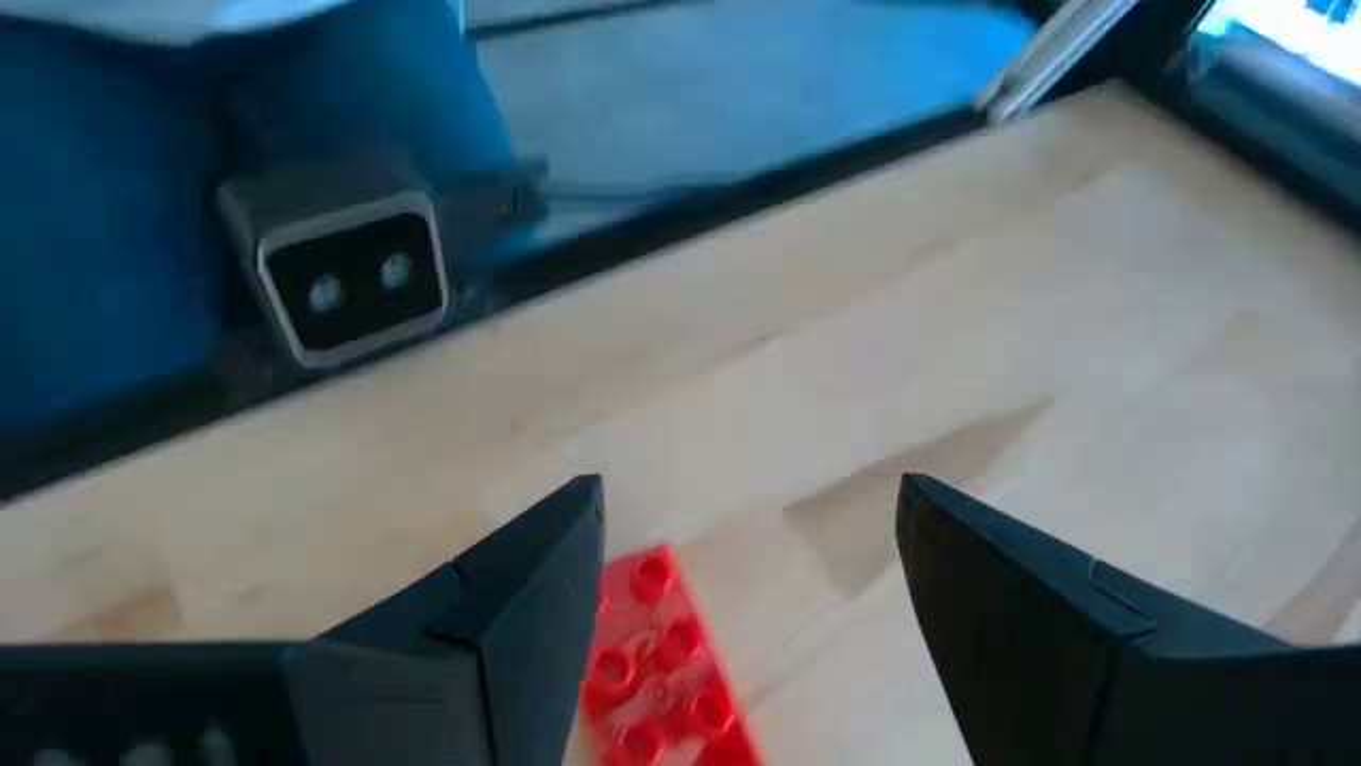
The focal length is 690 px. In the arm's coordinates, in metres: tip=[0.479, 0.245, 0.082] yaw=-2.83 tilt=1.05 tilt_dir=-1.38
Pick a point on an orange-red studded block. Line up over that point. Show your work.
Orange-red studded block: at (660, 703)
Where the gripper would land: (686, 628)
Gap right in the picture ≈ -0.005 m
Gap up in the picture ≈ -0.016 m
Picture right, in the arm's axes = (cos(yaw), sin(yaw)) = (cos(-2.83), sin(-2.83)) = (-0.952, -0.307)
Picture up, in the arm's axes = (-sin(yaw), cos(yaw)) = (0.307, -0.952)
Move = gap right × picture right + gap up × picture up = -0.005 × (-0.952, -0.307) + (-0.016) × (0.307, -0.952) = (0.000, 0.017) m
Goal = tip + move = (0.479, 0.245) + (0.000, 0.017) = (0.479, 0.262) m
Length of the move = √(0.000² + 0.017²) = 0.017 m
Lined up before the move (within 0.02 m)? 0.017 < 0.02, so yes
